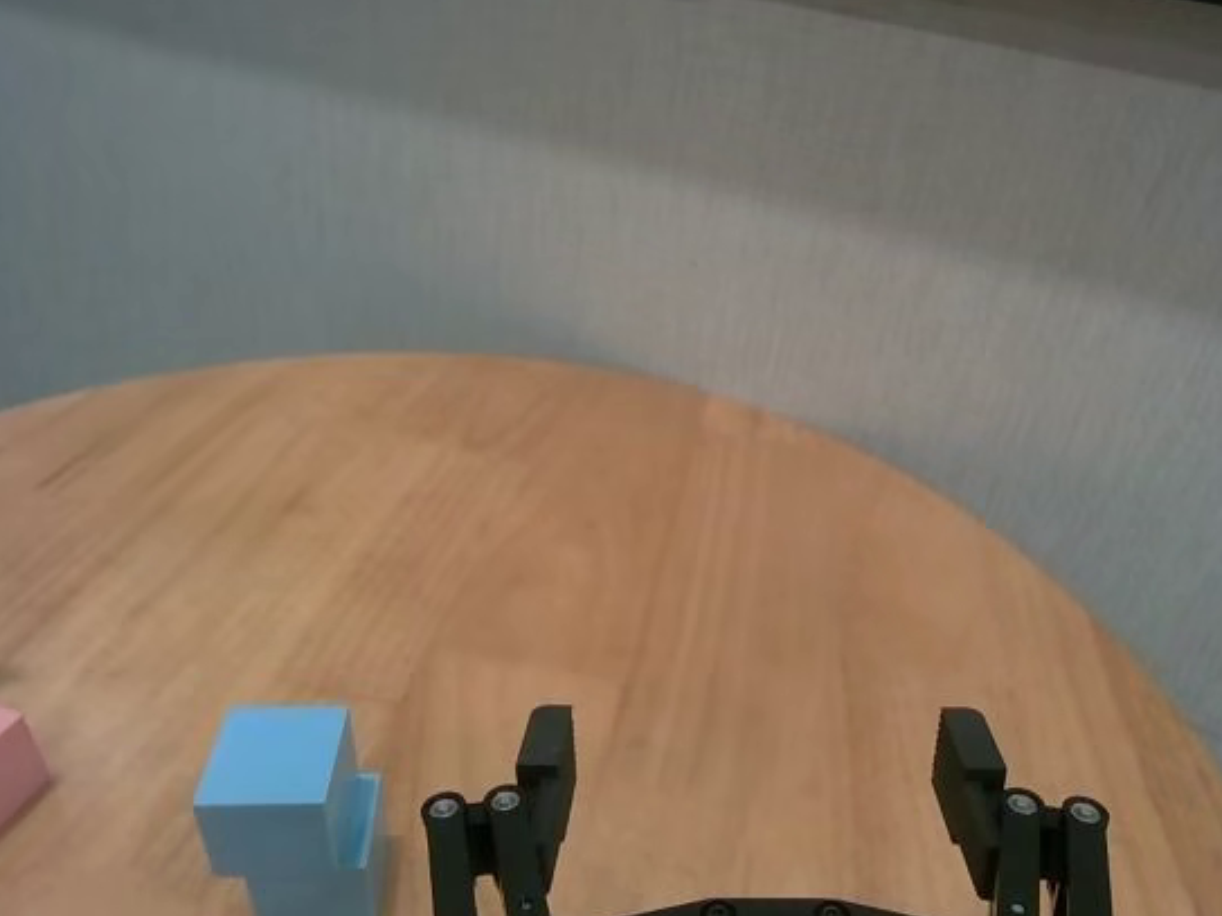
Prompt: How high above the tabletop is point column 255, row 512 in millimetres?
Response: 0 mm

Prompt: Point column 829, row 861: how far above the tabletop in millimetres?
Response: 0 mm

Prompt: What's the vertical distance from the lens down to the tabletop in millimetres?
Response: 248 mm

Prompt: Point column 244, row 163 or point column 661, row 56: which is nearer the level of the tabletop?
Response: point column 244, row 163

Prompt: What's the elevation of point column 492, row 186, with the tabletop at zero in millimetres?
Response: 88 mm

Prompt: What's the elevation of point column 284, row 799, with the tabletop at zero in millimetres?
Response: 59 mm

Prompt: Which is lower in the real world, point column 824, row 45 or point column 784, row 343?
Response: point column 784, row 343

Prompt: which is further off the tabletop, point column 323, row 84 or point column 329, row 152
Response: point column 323, row 84

